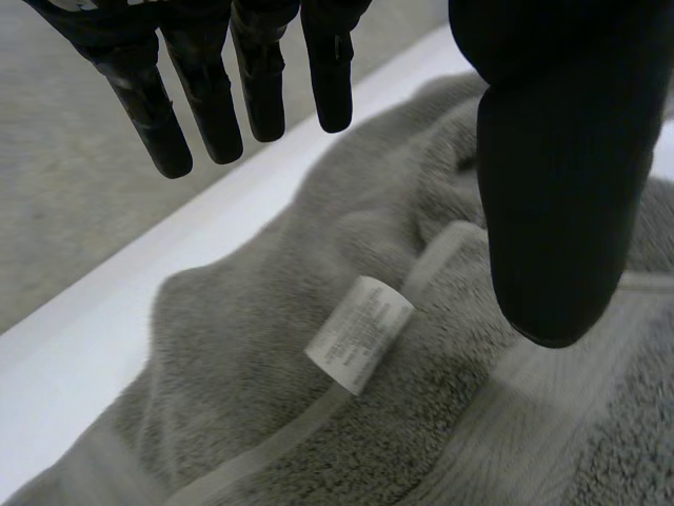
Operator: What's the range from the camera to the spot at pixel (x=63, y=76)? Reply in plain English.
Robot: The distance from the camera to the spot at pixel (x=63, y=76) is 0.54 meters.
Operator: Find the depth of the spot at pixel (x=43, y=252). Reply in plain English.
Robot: The camera is separated from the spot at pixel (x=43, y=252) by 0.56 meters.
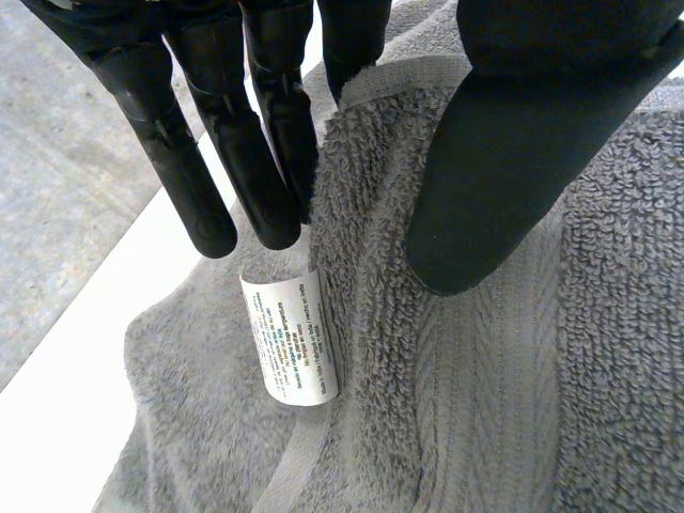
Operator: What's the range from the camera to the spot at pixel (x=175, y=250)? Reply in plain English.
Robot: The distance from the camera to the spot at pixel (x=175, y=250) is 0.50 meters.
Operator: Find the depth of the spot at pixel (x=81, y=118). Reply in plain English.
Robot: The camera is separated from the spot at pixel (x=81, y=118) by 0.58 meters.
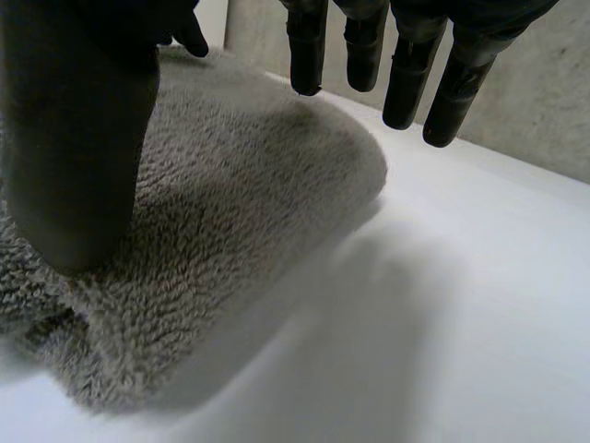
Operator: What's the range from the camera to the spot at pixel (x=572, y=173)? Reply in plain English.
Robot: The distance from the camera to the spot at pixel (x=572, y=173) is 0.52 meters.
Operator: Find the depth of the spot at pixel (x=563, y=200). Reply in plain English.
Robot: The camera is separated from the spot at pixel (x=563, y=200) by 0.43 meters.
